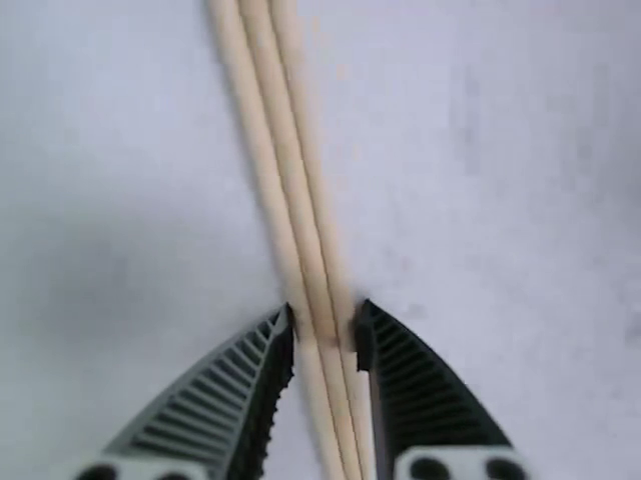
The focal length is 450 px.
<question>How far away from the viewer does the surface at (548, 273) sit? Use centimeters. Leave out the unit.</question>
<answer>14</answer>
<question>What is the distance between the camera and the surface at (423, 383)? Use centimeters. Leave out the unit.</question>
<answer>10</answer>
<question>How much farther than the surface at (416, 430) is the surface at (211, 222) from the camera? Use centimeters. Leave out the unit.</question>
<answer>4</answer>
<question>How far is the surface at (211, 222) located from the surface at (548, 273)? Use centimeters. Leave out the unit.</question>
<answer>10</answer>
